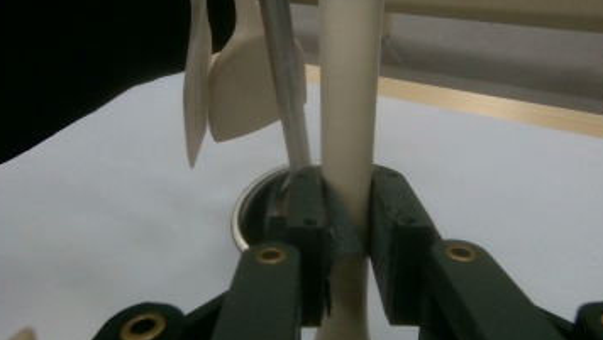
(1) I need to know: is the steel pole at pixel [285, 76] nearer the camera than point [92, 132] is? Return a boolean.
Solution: true
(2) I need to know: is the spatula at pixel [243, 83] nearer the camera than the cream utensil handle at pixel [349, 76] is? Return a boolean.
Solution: false
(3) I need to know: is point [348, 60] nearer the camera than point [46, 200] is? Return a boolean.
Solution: true
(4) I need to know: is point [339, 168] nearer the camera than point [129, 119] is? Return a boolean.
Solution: true
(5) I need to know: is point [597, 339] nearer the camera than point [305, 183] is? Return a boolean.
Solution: true
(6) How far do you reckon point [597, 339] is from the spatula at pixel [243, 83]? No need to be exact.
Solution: 27 centimeters
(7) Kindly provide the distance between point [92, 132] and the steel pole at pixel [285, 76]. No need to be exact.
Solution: 35 centimeters
